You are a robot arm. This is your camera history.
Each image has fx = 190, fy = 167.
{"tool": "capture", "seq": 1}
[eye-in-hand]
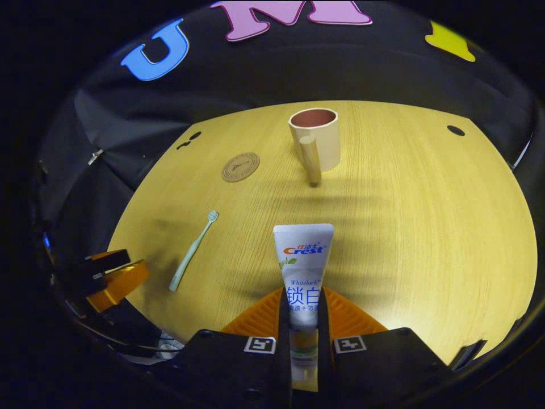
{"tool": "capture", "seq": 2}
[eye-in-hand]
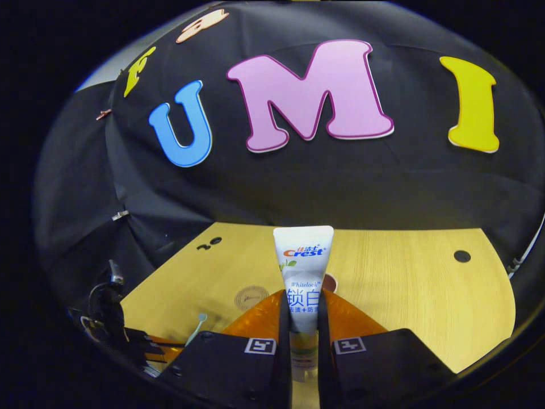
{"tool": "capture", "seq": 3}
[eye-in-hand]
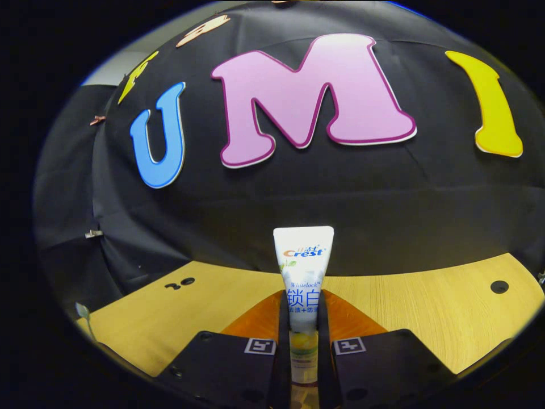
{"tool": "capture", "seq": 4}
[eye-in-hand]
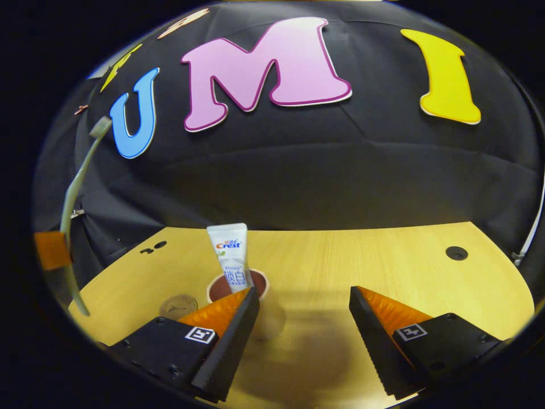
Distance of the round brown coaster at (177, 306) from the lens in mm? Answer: ~256 millimetres.
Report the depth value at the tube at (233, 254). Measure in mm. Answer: ~187 millimetres.
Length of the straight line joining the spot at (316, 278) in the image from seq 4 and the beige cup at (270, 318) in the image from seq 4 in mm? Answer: ~129 millimetres.
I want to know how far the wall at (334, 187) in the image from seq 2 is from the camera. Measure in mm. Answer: ~461 millimetres.
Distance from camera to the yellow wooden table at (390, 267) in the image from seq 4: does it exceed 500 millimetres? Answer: No.
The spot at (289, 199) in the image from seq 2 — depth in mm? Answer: ~554 millimetres.
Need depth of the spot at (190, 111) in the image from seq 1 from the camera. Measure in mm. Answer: ~615 millimetres.
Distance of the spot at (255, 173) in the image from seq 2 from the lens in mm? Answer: ~534 millimetres.
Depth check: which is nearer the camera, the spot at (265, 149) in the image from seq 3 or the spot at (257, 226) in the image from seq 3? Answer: The spot at (265, 149) in the image from seq 3.
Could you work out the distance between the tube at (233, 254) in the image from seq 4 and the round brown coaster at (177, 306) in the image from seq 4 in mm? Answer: ~219 millimetres.
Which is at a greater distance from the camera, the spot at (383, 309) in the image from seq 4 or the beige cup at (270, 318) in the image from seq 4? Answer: The beige cup at (270, 318) in the image from seq 4.
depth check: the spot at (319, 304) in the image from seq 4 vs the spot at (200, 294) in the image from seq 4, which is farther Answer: The spot at (200, 294) in the image from seq 4.
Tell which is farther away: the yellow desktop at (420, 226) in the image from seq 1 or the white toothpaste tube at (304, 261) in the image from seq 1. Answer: The yellow desktop.
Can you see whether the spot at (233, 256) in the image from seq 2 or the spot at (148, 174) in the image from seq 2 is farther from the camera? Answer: The spot at (148, 174) in the image from seq 2.
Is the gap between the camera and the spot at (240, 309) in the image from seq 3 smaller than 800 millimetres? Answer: Yes.
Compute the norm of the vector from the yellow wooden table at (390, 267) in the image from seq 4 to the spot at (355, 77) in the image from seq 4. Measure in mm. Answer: ~395 millimetres.
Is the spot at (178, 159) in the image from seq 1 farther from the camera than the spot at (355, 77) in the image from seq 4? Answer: Yes.
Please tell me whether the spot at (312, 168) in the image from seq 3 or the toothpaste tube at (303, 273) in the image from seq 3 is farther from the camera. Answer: The spot at (312, 168) in the image from seq 3.
